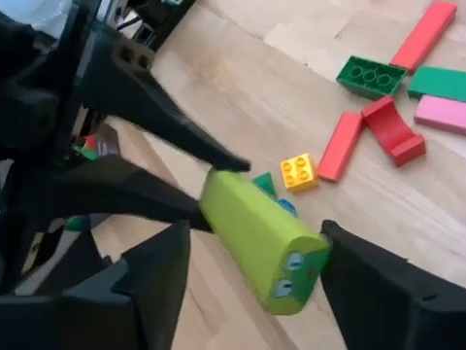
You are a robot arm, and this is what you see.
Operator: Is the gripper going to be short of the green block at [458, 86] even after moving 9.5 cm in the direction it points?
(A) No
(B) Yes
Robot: B
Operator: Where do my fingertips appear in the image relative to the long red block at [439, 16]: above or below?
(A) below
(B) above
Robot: A
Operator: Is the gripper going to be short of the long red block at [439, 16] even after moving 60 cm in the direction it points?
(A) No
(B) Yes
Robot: A
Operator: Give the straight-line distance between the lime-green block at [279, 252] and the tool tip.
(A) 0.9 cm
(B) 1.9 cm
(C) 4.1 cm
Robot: B
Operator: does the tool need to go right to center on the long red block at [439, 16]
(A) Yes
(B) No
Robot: A
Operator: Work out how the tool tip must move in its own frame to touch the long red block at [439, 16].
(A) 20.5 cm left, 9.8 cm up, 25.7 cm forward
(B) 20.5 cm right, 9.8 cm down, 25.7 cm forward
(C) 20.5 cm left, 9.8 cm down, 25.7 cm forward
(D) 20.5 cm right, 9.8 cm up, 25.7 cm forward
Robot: D
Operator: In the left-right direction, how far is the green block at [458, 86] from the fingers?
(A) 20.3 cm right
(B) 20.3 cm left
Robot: A
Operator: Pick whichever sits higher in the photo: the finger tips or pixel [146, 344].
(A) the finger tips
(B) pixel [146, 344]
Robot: A
